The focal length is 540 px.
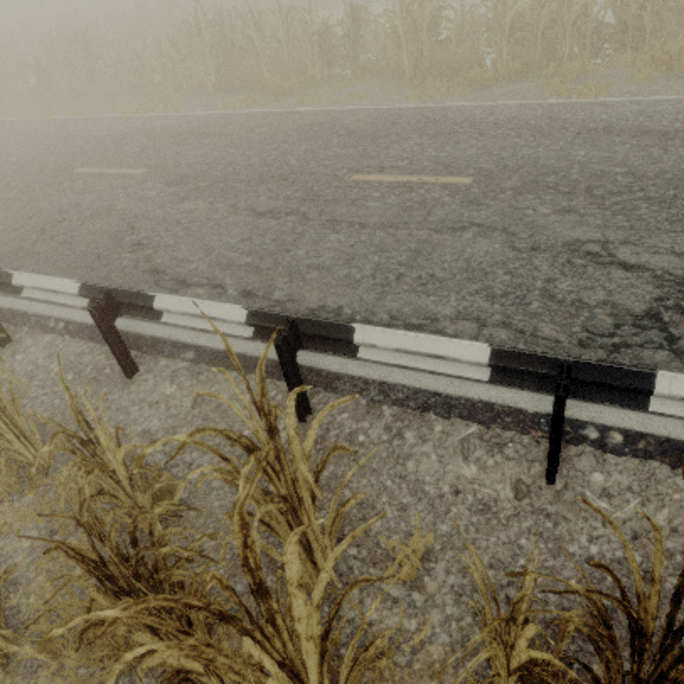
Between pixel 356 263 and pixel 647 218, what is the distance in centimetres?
314

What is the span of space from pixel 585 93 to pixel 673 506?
844 centimetres

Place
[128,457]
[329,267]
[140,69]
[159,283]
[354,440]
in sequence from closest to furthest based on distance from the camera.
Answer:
[354,440]
[128,457]
[329,267]
[159,283]
[140,69]

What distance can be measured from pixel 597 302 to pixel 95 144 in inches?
430

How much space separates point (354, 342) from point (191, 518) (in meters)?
1.78

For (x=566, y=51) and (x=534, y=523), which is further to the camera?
(x=566, y=51)

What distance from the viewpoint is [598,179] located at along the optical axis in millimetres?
6471

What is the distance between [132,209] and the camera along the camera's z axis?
27.2 feet

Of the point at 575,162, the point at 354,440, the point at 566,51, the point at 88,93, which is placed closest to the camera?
the point at 354,440

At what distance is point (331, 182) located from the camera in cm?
778

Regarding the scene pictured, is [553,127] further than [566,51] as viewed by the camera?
No

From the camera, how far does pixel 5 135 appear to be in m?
13.7

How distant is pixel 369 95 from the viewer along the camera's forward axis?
12.1 m

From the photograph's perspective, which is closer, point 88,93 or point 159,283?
point 159,283

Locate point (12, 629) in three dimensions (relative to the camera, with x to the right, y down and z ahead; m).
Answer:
(-2.16, 1.89, 3.63)

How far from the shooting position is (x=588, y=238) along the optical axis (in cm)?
554

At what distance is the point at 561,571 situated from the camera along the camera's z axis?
3.27 meters

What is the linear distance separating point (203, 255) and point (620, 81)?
8589 millimetres

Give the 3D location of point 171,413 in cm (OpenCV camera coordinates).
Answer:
(-156, 65, 498)

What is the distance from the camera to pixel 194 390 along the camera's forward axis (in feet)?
16.9

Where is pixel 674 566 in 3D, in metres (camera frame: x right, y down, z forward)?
(1.97, 1.33, 3.17)

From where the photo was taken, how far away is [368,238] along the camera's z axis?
6361mm

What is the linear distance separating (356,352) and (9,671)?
3.02m
